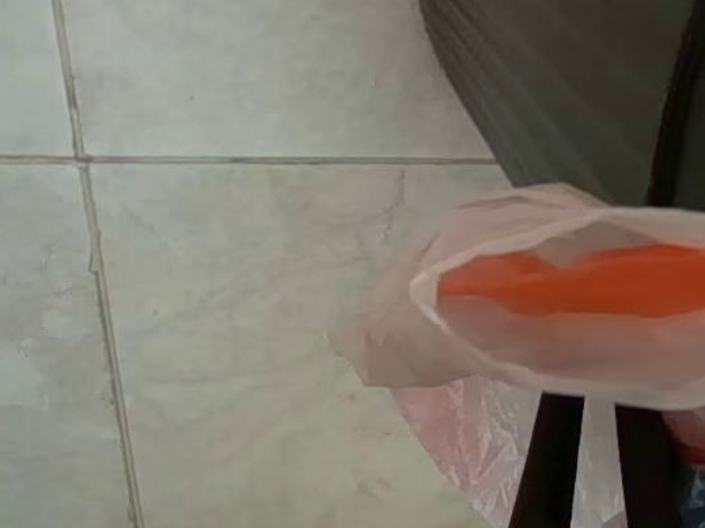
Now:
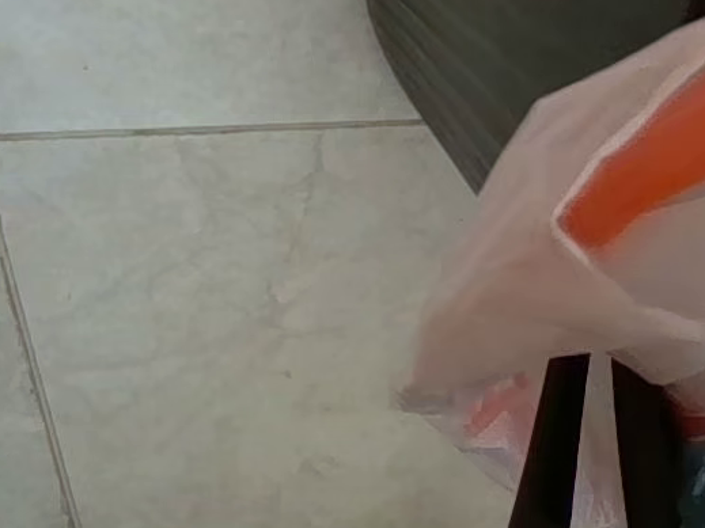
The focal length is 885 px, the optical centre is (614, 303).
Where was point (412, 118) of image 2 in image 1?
[488, 157]
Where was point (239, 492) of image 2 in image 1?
[297, 508]
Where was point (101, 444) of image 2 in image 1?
[171, 456]
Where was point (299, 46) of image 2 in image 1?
[391, 86]
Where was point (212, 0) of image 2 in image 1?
[315, 40]
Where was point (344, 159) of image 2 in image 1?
[424, 194]
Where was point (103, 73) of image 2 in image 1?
[208, 104]
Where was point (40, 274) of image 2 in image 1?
[130, 291]
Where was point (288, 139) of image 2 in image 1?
[373, 172]
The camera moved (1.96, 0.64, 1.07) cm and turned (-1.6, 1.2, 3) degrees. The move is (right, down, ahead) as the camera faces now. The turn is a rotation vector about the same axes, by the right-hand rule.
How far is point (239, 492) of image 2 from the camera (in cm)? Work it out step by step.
Match in image 1: (297, 508)
Lens distortion: small
Corrected for the turn = (297, 508) rotated by (1.6, -1.2, -3) degrees = (289, 500)
Shift in x = 289 − 239 = 50 px
Pixels from centre = 289 − 614 = -325 px
Depth = (focal length × move right − pixels from centre × move ahead) ÷ shift = (885 × 1.96 − (-325) × 1.07) ÷ 50 = (1734.6 − (-347.75)) ÷ 50 = 2082.35 ÷ 50 = 41.6 cm
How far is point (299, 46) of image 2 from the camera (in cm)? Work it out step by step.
Match in image 1: (391, 86)
Lens distortion: small
Corrected for the turn = (391, 86) rotated by (1.6, -1.2, -3) degrees = (358, 71)
Shift in x = 358 − 299 = 59 px
Pixels from centre = 358 − 614 = -256 px
Depth = (focal length × move right − pixels from centre × move ahead) ÷ shift = (885 × 1.96 − (-256) × 1.07) ÷ 59 = (1734.6 − (-273.92)) ÷ 59 = 2008.52 ÷ 59 = 34.0 cm
